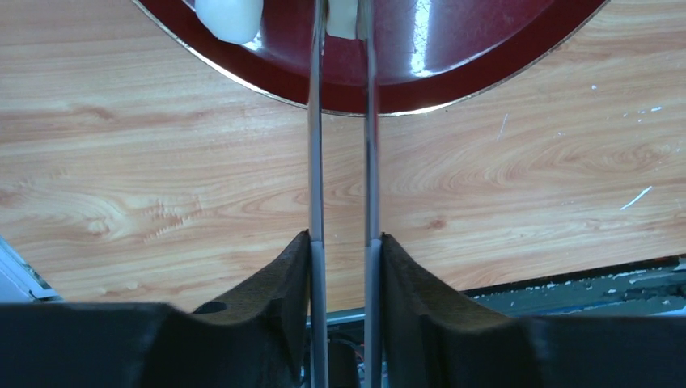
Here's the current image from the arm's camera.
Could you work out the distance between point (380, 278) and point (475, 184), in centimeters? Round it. 20
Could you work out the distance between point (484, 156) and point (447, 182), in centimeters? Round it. 4
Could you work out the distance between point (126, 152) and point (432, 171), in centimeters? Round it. 22
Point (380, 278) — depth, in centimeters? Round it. 14
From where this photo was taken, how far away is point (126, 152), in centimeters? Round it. 23
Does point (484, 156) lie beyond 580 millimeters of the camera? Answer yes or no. no
